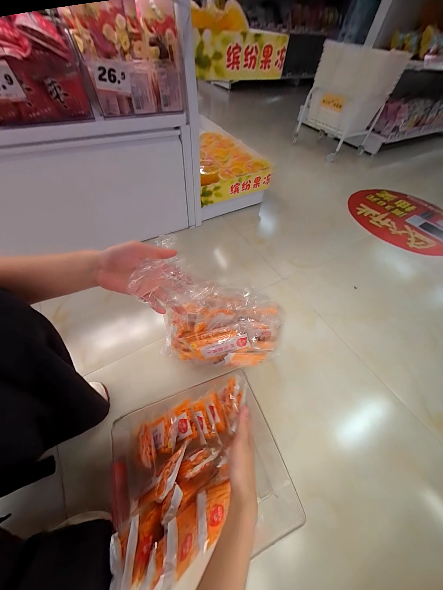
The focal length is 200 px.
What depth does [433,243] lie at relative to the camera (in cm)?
89.3

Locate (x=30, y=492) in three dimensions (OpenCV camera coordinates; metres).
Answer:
(-0.374, 0.386, 0.387)

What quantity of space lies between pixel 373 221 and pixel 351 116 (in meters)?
0.67

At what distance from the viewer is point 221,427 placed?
0.37m

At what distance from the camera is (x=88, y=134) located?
52.6cm

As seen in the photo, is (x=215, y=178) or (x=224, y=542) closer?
(x=224, y=542)

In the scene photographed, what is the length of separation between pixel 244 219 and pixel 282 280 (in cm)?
38.3

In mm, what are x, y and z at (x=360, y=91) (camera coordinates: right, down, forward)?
(770, -1132, 1098)

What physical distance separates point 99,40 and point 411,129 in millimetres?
1925

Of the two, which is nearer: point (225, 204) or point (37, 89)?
point (37, 89)

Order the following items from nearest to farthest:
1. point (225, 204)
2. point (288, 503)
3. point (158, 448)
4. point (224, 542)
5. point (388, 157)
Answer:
point (224, 542), point (158, 448), point (288, 503), point (225, 204), point (388, 157)

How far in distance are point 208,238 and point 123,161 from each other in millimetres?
398

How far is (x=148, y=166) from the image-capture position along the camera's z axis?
25.45 inches

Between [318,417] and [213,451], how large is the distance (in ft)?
1.03

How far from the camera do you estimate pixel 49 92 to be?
0.46 meters

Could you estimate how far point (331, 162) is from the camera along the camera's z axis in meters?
1.29

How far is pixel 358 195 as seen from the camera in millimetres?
1064

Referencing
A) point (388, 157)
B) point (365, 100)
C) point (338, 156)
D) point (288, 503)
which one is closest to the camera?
point (288, 503)

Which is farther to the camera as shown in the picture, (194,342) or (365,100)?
(365,100)

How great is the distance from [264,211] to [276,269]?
0.38 m

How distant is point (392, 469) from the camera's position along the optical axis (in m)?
0.45

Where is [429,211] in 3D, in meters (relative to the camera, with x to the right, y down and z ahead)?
(1.091, -0.441, 1.041)

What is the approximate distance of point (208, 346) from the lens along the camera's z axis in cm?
45.5
